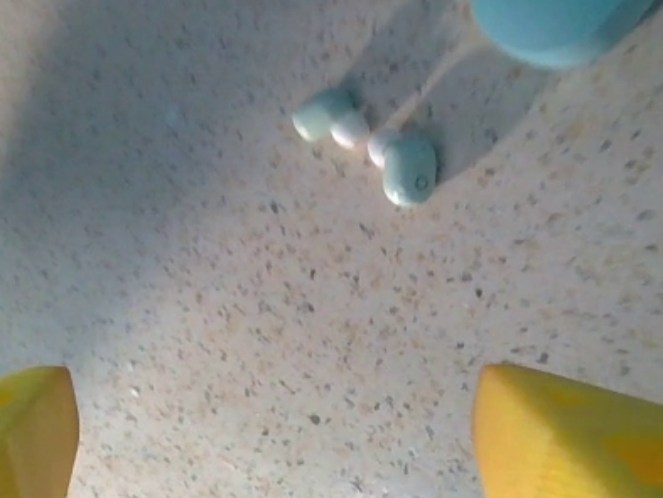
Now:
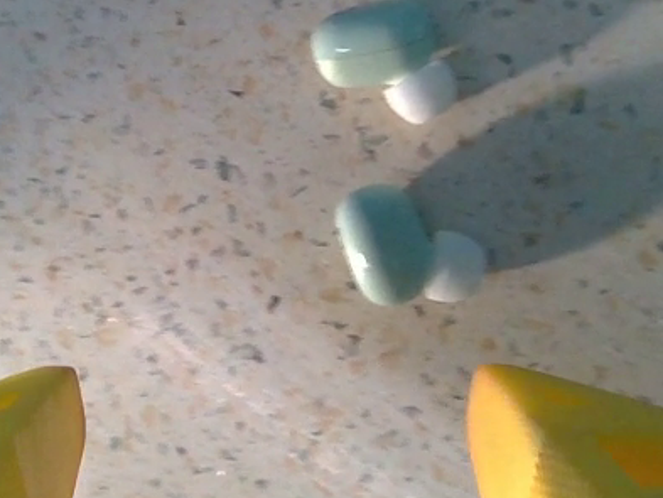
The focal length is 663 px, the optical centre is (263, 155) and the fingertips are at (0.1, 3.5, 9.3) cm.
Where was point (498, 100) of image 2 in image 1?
[392, 123]
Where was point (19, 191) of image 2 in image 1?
[174, 258]
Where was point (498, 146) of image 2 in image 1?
[398, 147]
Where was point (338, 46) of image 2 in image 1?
[304, 119]
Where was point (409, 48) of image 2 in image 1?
[335, 109]
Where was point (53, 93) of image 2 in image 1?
[185, 196]
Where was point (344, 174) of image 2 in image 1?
[332, 189]
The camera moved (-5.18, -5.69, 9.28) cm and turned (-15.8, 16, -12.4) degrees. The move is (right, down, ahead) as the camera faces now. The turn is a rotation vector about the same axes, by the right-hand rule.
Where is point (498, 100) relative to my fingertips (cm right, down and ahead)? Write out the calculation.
Match in image 1: (392, 123)
Lens distortion: small
Without the rotation = (392, 123) rotated by (15.8, -16, 12.4) degrees = (232, -56)
Disparity in x = 232 − 498 = -266 px
Pixels from centre = 232 − 263 = -31 px
Depth = (focal length × move right − pixels from centre × move ahead) / disparity = (663 × (-5.18) − (-31) × 9.28) / (-266) = (-3434.34 − (-287.68)) / (-266) = -3146.66 / (-266) = 11.8 cm
Right of the camera = (x − centre x) × depth / focal length = (498 − 263) × 11.8 / 663 = 4.2 cm
Down from the camera = (y − centre y) × depth / focal length = (100 − 155) × 11.8 / 663 = -1.0 cm
Offset = (right, down, depth) − fingertips = (4.2, -1.0, 11.8) − (0.1, 3.5, 9.3) = (4.1, -4.5, 2.5) cm
Would closing now pinch that exact spot? no
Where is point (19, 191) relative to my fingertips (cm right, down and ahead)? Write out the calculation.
Match in image 1: (174, 258)
Lens distortion: small
Without the rotation = (174, 258) rotated by (15.8, -16, 12.4) degrees = (-29, 30)
Disparity in y = 30 − 191 = -161 px
Pixels from centre = 30 − 155 = -125 px
Depth = (focal length × move down − pixels from centre × move ahead) / disparity = (663 × (-5.69) − (-125) × 9.28) / (-161) = (-3772.47 − (-1160)) / (-161) = -2612.47 / (-161) = 16.2 cm
Right of the camera = (x − centre x) × depth / focal length = (19 − 263) × 16.2 / 663 = -6.0 cm
Down from the camera = (y − centre y) × depth / focal length = (191 − 155) × 16.2 / 663 = 0.9 cm
Offset = (right, down, depth) − fingertips = (-6.0, 0.9, 16.2) − (0.1, 3.5, 9.3) = (-6.1, -2.6, 6.9) cm
Would closing now pinch that exact spot? no
